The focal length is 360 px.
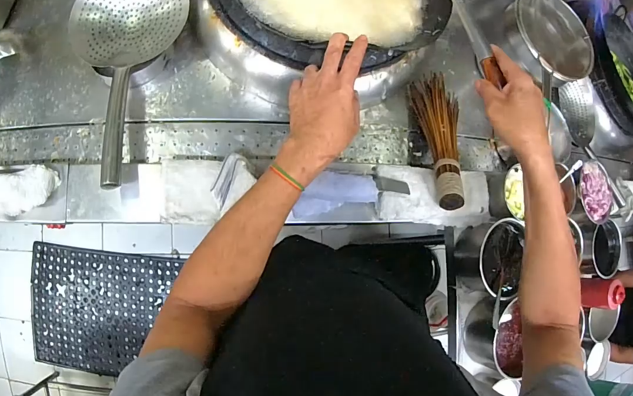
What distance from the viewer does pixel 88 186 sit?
52.3 centimetres

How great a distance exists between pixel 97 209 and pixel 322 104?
15.94 inches

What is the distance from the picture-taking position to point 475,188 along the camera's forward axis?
65.3 centimetres

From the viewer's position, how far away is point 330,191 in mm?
572

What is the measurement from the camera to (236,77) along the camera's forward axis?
653 mm

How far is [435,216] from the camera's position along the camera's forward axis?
642 mm

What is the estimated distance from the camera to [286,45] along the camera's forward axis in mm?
573

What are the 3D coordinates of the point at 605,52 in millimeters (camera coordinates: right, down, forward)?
(826, -426, 730)

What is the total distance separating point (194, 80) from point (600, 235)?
3.401 ft

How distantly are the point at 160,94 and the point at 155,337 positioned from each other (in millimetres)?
458

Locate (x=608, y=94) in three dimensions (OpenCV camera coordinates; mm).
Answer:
(851, -308, 772)

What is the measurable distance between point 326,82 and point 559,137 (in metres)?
0.644

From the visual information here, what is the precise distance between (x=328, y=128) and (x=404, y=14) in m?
0.306

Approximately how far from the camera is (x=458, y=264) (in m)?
0.687

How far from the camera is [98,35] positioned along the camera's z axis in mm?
543

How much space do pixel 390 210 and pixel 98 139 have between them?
0.545m

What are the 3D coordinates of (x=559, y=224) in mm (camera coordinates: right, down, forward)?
(280, 30, 350)

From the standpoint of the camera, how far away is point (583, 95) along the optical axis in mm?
799
